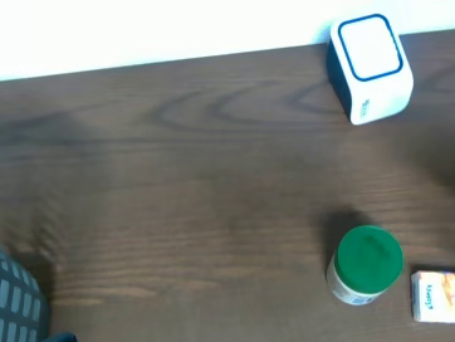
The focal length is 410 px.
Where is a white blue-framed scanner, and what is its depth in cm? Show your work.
Pixel: (371, 77)
Opposite edges: (351, 19), (384, 117)
Span in the image = sqrt((384 - 351)**2 + (117 - 19)**2) = 103 px
Physical span ~ 13.5 cm
Distance from the camera = focal length * physical span / span in the image = 410 * 13.5 / 103 = 53.7 cm
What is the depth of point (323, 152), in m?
0.554
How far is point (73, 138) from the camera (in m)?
0.561
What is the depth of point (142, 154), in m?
0.551
